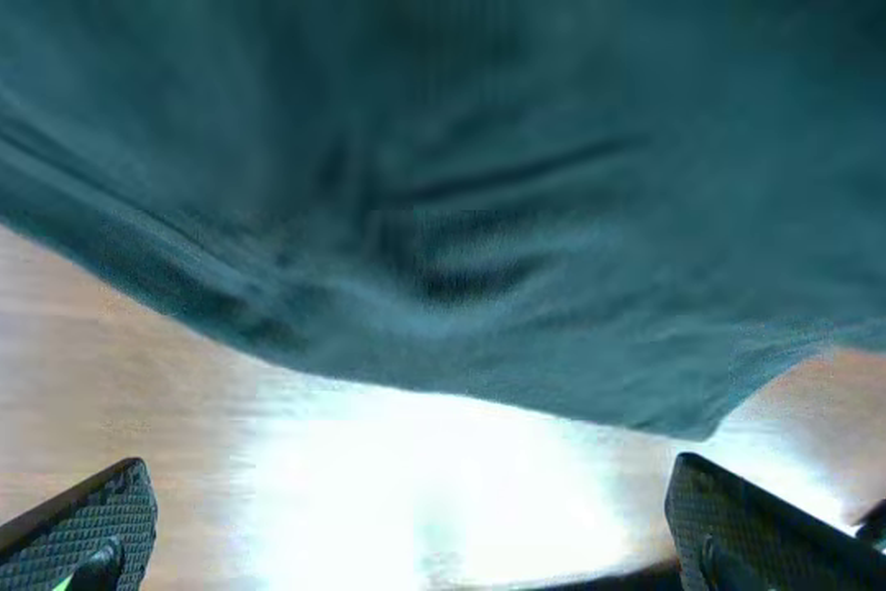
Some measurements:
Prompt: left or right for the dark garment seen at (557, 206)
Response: I'd say right.

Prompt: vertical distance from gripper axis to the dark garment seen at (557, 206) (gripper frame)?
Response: Should be 3.1 centimetres up.

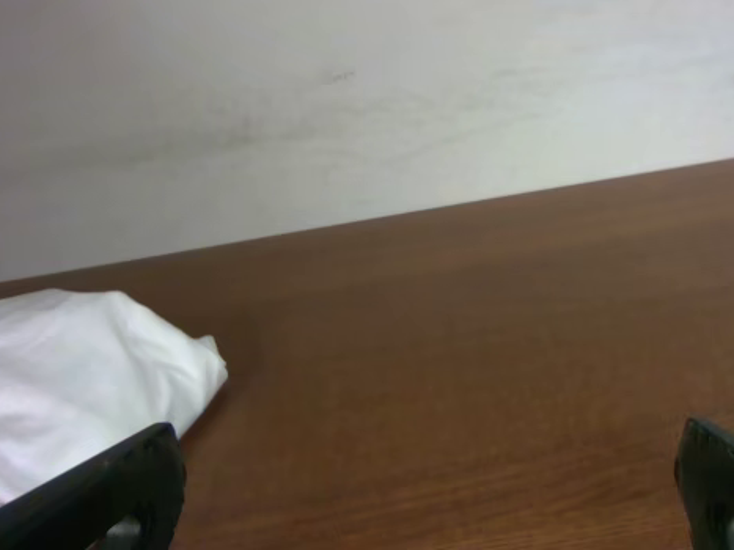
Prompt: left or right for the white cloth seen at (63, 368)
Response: I'd say left.

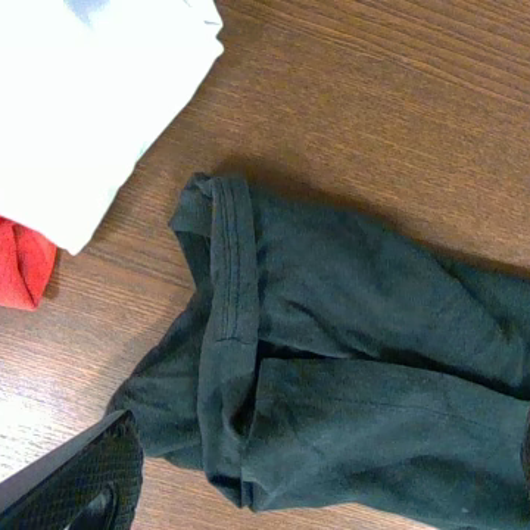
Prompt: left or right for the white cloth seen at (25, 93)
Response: I'd say left.

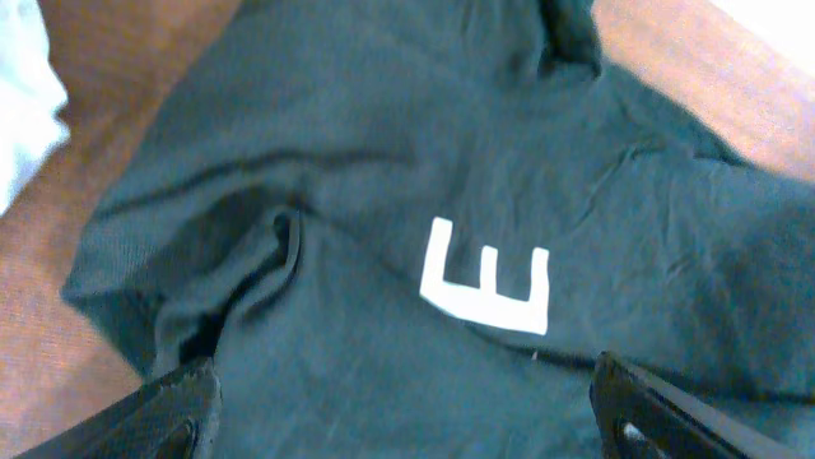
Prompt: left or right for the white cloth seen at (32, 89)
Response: I'd say left.

